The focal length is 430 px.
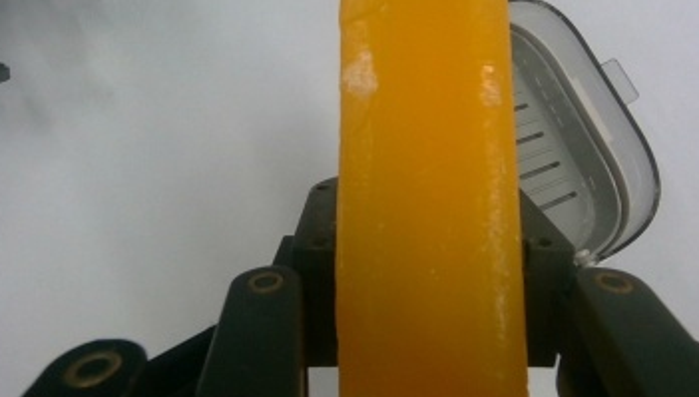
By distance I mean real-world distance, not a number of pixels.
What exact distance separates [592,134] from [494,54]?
15.4 centimetres

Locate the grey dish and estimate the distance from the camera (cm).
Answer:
[582, 148], 19.9 cm

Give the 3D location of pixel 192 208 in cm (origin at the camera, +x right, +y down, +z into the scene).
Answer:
(-8.4, 0.5, 23.9)

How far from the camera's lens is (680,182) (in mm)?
222

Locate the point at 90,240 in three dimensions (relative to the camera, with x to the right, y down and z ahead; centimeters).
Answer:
(-13.8, 2.2, 24.0)

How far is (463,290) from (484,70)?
0.04 metres

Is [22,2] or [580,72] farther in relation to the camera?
[22,2]

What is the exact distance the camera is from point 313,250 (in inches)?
3.19

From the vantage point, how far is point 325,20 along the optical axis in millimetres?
257

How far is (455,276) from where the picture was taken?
68 mm

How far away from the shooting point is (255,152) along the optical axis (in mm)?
243

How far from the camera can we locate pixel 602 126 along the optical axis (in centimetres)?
19.2

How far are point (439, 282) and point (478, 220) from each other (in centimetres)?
1.2

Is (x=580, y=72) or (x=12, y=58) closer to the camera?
(x=580, y=72)

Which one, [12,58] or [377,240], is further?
[12,58]

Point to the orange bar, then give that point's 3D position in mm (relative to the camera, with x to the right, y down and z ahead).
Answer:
(423,148), at (12, -8, 71)

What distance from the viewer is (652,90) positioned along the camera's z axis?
0.767ft

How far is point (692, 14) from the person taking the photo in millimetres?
242

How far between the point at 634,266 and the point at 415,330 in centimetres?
20.1
